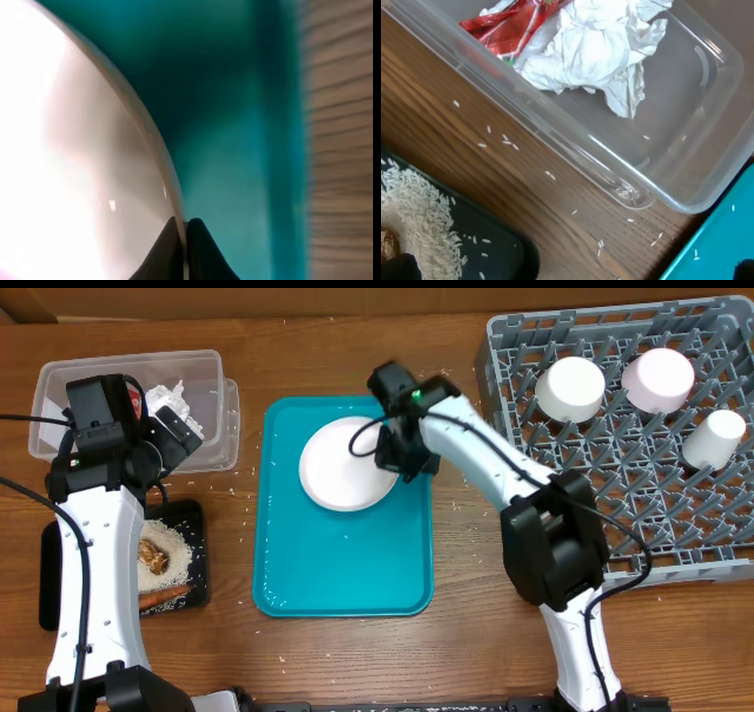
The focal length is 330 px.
In the gripper frame, the vertical correction needed to align with the red wrapper at <522, 9> is 64 mm up.
Compared with the fingertips, the bin at <719, 105> sits off to the side by 134 mm right.
The lateral shift required before the jaws line up with the red wrapper at <522, 9> is 41 mm left.
